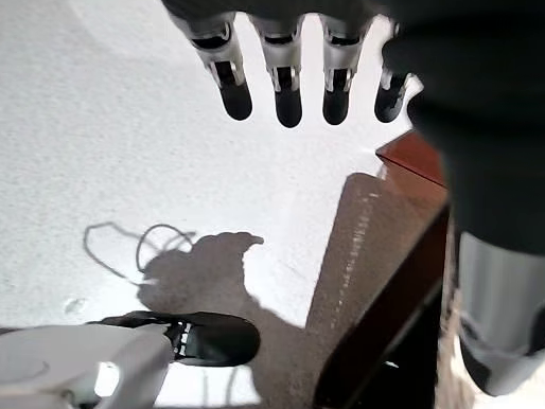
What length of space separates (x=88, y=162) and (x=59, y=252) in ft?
0.417

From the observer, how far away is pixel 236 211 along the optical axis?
0.517 m

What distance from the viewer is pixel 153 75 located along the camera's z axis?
54.5 cm

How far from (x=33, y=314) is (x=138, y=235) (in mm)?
146

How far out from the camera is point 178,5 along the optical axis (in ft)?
0.276

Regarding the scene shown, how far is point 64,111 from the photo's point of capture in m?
0.497

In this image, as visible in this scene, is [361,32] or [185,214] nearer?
[361,32]

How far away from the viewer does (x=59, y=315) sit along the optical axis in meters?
0.427

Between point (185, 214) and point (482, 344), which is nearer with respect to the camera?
point (482, 344)

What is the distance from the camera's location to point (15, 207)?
44.8 centimetres

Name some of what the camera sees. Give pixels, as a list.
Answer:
- dark brown panel [394, 288]

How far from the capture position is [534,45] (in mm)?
45

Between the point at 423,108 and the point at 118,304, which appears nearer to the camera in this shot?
the point at 423,108

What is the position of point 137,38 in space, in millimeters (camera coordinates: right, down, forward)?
(-215, -265, 556)

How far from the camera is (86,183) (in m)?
0.477

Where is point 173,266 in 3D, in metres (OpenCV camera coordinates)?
(-0.138, 0.087, 0.475)

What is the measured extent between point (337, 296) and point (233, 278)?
16.7 cm

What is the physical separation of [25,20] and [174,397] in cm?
57.9
